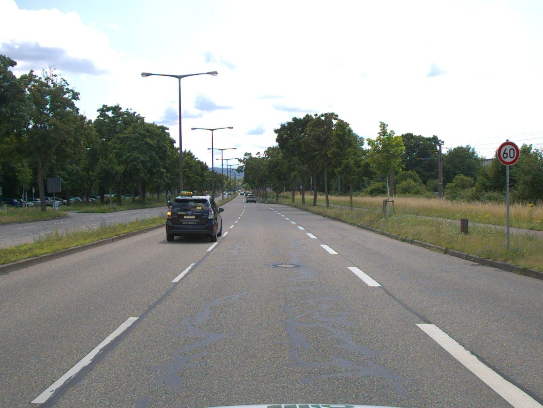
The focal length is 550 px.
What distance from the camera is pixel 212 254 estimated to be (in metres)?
15.1

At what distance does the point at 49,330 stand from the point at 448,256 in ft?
38.8

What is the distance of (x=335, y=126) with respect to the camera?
5259 cm

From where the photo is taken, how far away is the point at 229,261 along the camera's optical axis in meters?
13.4

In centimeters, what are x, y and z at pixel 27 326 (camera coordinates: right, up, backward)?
(-294, -141, -667)

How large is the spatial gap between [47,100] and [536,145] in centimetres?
4202

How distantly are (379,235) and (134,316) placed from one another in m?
17.6

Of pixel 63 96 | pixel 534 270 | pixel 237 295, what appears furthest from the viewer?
pixel 63 96

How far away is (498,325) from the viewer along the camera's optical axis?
6993 millimetres

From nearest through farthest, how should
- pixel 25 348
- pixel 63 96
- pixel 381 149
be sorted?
pixel 25 348 < pixel 381 149 < pixel 63 96

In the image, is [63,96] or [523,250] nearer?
[523,250]

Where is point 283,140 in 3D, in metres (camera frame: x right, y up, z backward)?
(1.47, 7.57, -68.59)

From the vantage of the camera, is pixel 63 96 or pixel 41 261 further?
pixel 63 96

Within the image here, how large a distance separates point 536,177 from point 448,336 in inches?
1674

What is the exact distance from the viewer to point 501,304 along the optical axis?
27.7 feet

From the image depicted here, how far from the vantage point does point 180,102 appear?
4062 centimetres

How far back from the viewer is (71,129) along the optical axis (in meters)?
44.5

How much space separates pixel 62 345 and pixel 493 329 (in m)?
5.03

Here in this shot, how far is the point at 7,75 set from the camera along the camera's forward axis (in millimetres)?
36054

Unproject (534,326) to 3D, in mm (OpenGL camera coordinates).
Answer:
(3369, -1496, -6964)

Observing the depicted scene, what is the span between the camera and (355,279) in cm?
1077

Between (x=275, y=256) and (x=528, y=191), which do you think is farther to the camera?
(x=528, y=191)

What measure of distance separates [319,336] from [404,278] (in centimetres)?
525
